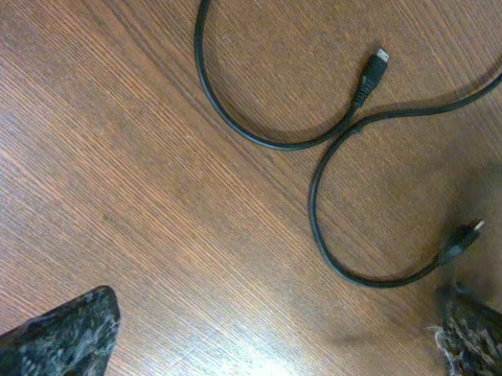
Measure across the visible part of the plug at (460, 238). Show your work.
Physical size ≈ 5.5 cm
Endpoints: (437, 262), (479, 220)
Apparent size = √((479 - 437)² + (262 - 220)²) = 59 px
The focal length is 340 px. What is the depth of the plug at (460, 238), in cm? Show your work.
Distance = focal length × physical size / apparent size = 340 × 5.5 / 59 = 31.7 cm
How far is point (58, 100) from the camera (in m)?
0.215
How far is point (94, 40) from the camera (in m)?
0.215
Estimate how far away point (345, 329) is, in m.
0.292
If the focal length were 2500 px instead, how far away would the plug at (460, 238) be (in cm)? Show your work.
Distance = focal length × physical size / apparent size = 2500 × 5.5 / 59 = 233.1 cm
